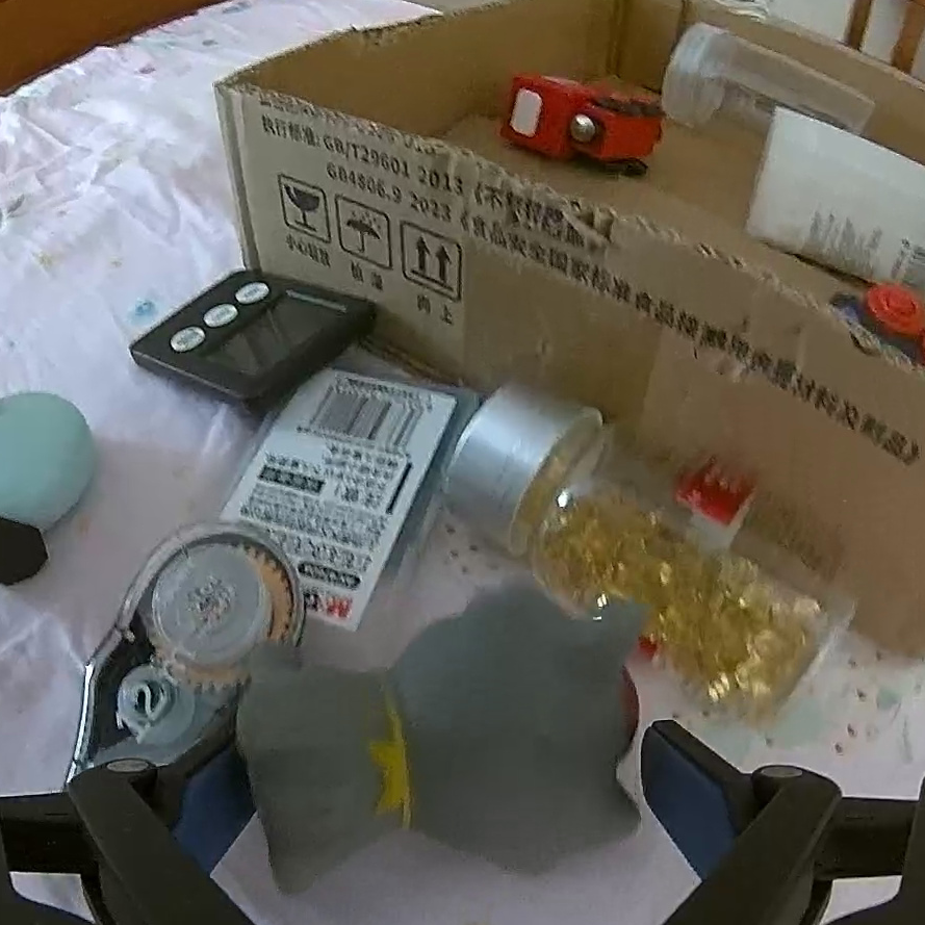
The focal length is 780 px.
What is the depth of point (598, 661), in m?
0.12
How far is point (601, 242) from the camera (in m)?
0.15
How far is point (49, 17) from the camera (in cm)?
43.0
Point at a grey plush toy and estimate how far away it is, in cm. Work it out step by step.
Location: (456, 755)
Opposite edges: (240, 751), (634, 721)
Size in pixels = √((634 − 240)² + (751 − 721)²) = 395 px
True size ≈ 6.2 cm
Distance from the camera = focal length × true size ÷ size in pixels = 780 × 6.2 ÷ 395 = 12.2 cm
